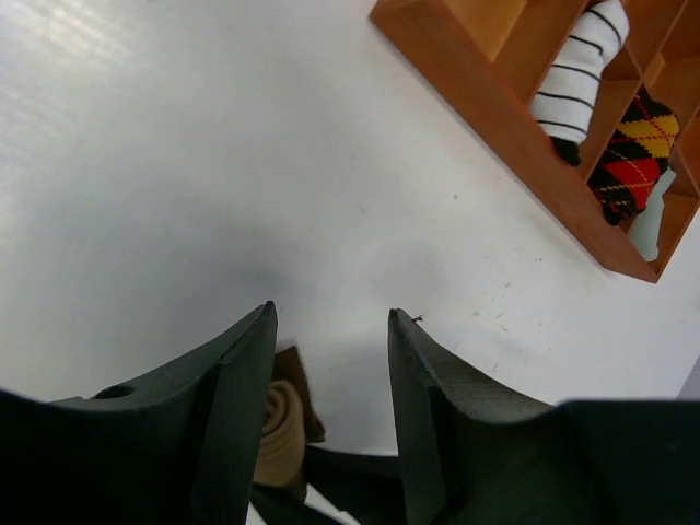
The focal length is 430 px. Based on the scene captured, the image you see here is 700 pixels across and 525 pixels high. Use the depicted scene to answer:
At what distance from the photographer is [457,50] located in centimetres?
21.2

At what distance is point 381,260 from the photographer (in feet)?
0.927

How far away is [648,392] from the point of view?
570mm

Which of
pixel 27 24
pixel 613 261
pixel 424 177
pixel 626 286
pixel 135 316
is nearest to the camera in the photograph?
pixel 27 24

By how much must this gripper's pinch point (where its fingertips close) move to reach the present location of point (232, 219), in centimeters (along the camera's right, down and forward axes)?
(-5.5, -4.2, 7.6)

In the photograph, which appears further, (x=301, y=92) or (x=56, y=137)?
(x=301, y=92)

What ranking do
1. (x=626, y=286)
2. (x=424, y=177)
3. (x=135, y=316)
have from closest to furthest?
(x=135, y=316) → (x=424, y=177) → (x=626, y=286)

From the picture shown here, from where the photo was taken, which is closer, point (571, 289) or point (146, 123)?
point (146, 123)

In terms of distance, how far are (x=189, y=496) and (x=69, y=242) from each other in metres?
0.163

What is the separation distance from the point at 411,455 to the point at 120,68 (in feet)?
0.623

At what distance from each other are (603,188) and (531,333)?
5.99 inches

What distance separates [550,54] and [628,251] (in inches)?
7.48

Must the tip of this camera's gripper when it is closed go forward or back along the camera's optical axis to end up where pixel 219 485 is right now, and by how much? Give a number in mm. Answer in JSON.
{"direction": "back", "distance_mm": 62}

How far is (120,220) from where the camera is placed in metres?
0.200

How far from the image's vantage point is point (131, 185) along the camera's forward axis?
198 mm

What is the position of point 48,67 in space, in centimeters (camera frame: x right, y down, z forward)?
(-12.1, -8.0, 17.0)

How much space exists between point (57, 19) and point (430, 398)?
0.199m

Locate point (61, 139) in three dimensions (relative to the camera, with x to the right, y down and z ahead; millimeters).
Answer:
(-121, -53, 179)

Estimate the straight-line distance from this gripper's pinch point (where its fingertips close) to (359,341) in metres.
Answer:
0.149

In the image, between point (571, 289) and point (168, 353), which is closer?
point (168, 353)

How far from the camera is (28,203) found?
0.180 metres

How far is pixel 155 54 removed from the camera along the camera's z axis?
18.6 centimetres

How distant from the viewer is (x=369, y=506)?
23.3cm

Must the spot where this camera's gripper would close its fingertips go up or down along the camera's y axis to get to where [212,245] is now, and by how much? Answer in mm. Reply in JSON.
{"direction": "up", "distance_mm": 28}

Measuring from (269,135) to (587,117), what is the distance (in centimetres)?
19.2

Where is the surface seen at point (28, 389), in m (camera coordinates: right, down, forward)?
(-0.152, 0.059, 0.201)

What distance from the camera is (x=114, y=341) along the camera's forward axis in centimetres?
21.4
